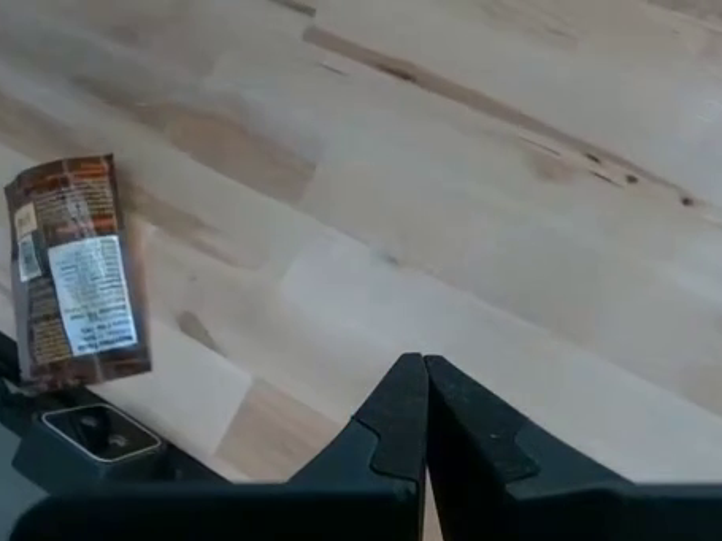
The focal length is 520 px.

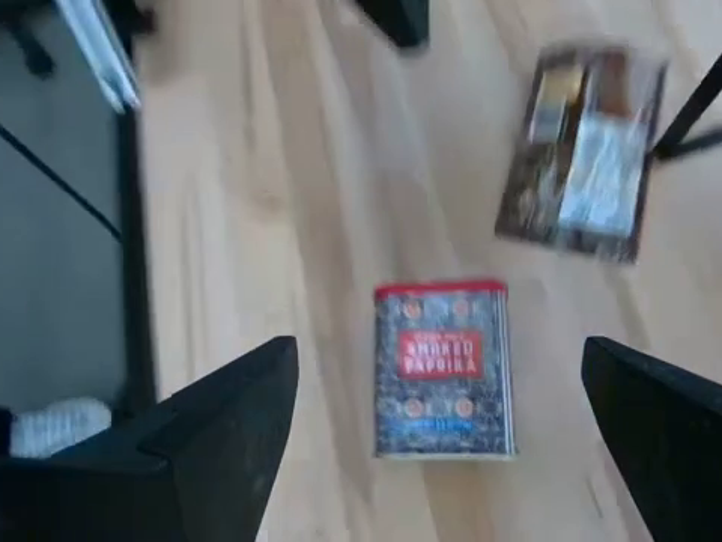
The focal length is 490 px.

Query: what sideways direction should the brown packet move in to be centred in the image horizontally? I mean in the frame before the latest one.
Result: Right.
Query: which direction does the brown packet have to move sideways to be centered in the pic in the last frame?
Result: Left.
